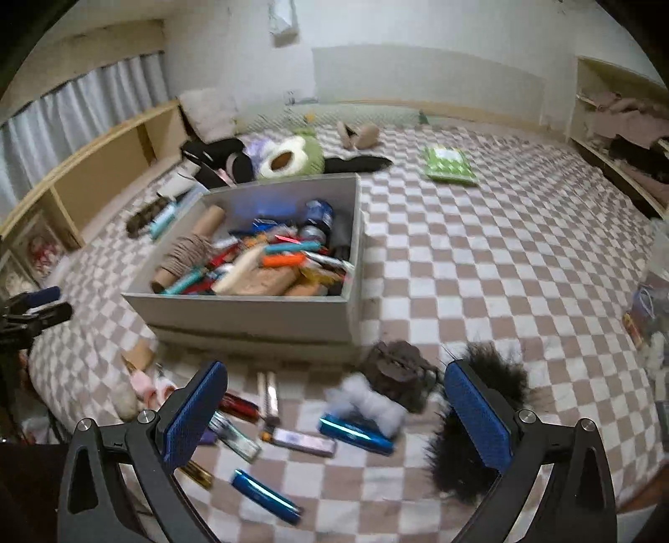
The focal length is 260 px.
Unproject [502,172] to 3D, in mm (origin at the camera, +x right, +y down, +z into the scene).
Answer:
(509, -353, 619)

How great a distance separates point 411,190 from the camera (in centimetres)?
56.7

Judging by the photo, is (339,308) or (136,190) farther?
(136,190)

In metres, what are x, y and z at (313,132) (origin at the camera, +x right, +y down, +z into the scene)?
(-0.065, -0.433, 0.628)

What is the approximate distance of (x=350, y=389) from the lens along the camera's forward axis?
0.242 m

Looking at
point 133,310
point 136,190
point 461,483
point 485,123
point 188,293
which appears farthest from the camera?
point 485,123

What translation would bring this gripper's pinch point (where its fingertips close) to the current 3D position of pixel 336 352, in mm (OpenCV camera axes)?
(-1, 36, 150)

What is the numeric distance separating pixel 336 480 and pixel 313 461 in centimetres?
3.2

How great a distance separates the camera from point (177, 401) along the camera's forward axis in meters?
0.073

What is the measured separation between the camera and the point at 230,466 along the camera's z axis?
213 mm

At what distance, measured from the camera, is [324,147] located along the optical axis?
83.6cm

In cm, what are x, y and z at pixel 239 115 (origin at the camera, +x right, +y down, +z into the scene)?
(-49.9, -88.2, 104.2)

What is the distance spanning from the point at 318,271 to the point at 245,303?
12.4cm

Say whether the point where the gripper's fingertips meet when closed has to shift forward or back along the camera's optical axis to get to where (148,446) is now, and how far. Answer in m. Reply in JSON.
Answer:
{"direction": "back", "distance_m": 0.079}

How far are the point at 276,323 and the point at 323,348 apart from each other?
60 millimetres

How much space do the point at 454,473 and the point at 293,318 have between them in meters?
0.228

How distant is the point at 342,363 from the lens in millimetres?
298

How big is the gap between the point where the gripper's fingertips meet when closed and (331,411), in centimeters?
14.4

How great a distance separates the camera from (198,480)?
0.628 feet

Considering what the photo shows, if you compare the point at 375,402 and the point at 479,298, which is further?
the point at 479,298

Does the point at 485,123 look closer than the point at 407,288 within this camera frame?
No

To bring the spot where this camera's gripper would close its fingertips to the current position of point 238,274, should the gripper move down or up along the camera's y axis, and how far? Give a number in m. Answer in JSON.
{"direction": "up", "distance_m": 0.052}

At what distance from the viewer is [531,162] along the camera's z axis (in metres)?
0.670

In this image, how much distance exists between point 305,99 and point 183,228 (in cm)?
106.9

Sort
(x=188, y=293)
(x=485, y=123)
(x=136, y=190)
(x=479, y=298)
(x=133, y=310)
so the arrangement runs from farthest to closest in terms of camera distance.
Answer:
(x=485, y=123) > (x=136, y=190) > (x=133, y=310) > (x=479, y=298) > (x=188, y=293)

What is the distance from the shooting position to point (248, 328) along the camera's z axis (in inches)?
10.47

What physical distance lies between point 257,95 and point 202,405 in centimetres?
146.2
